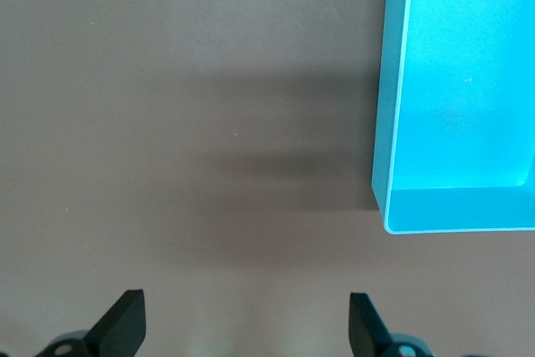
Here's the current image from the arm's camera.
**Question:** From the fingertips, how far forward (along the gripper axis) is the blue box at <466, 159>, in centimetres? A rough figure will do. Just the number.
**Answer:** 32

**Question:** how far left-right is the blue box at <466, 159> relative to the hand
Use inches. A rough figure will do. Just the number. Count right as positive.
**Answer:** +11

